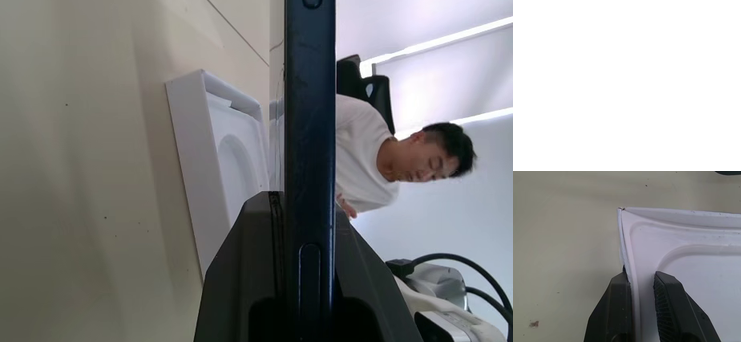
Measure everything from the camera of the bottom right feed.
From the viewpoint of this photo, the white box at <624, 242> is 10.4 centimetres away.
The depth of the point at <601, 269> exceeds that of the point at <668, 316> by 5.5 centimetres.
From the look of it, the point at <709, 216> is 11.6 centimetres from the camera.
The z-distance from the camera to the point at <635, 247> is 10.4 centimetres.
In the real scene, the white box at <624, 242> and the point at <708, 294> are separated by 5.7 centimetres, point to point.
The distance from the camera to the point at <710, 245> comes out to 11.7 centimetres.
The point at <710, 245> and the point at <635, 247> sit about 5.0 centimetres from each other.
Along the camera's viewing axis, the point at <562, 295> is 11.2 centimetres out.
